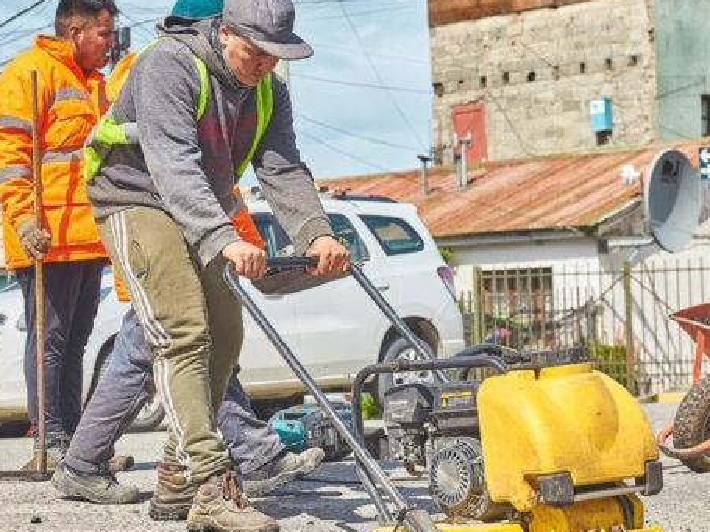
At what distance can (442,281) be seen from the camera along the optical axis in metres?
14.6

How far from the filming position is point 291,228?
6282mm

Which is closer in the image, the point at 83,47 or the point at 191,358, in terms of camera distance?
the point at 191,358

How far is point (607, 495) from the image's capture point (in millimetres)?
4764

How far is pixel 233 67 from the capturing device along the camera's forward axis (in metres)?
5.92

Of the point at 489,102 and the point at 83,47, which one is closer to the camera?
the point at 83,47

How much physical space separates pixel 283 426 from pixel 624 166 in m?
22.5

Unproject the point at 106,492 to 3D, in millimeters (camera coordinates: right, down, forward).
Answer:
(-1009, 921, 6842)

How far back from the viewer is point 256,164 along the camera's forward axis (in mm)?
6408

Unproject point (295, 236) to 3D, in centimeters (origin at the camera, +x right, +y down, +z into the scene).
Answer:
(-22, -11, 621)

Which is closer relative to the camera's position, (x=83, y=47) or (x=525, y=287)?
(x=83, y=47)

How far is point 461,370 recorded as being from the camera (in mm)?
5150

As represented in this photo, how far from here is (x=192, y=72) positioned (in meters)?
5.91

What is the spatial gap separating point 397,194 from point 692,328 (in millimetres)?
26457

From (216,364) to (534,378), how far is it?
6.14 feet

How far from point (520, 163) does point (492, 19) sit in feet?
30.2

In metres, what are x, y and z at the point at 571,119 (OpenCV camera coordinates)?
(5.24, -3.55, 41.17)

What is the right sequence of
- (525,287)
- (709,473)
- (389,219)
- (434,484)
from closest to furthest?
(434,484) → (709,473) → (389,219) → (525,287)

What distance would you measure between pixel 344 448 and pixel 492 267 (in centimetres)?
2262

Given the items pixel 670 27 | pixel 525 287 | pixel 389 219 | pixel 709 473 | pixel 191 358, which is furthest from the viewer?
pixel 670 27

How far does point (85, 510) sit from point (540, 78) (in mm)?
35886

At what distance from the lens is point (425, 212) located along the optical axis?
104ft

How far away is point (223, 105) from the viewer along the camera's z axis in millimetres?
6100
